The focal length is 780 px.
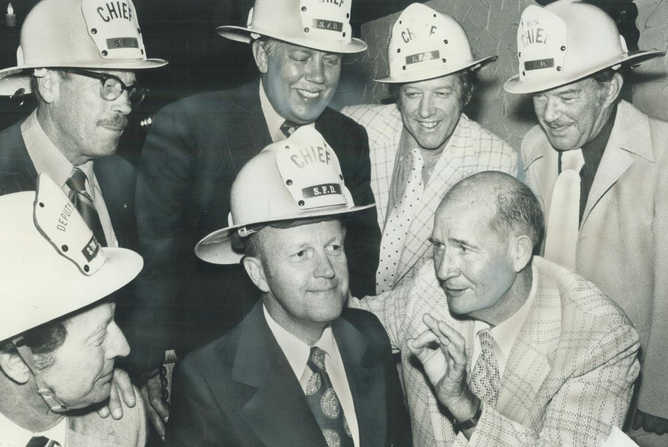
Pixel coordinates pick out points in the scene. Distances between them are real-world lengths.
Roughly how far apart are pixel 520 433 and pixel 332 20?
1539mm

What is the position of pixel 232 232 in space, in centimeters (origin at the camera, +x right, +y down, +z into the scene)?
(-34, 3, 263)

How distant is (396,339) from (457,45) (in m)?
1.08

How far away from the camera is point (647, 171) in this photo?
9.08ft

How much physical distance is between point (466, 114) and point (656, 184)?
27.5 inches

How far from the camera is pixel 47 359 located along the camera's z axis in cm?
224

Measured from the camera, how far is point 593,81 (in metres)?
2.74

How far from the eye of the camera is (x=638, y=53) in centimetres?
276

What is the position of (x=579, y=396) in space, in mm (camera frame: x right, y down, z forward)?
(817, 578, 2625)

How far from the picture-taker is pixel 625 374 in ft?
8.92

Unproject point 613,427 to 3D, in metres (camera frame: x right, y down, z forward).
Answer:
(0.94, 0.69, 2.65)

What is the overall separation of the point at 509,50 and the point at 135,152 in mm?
1370

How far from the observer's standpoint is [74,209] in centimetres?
232

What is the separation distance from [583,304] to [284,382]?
107 cm

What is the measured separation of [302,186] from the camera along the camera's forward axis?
253 cm

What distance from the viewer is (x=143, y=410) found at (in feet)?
8.47

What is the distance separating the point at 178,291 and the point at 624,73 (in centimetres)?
173

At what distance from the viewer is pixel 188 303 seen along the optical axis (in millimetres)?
2721
